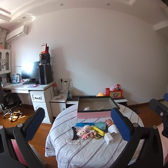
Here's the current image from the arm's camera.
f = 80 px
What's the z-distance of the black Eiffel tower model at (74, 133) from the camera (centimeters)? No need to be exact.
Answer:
About 33 cm.
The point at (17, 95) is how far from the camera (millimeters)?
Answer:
About 1378 mm.
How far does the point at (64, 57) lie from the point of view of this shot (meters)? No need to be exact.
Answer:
About 1.57 m.
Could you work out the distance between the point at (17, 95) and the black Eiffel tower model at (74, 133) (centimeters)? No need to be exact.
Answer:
About 186 cm.
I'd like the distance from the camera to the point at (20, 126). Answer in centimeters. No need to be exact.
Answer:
About 5 cm.
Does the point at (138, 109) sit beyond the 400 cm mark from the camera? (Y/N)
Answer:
N.
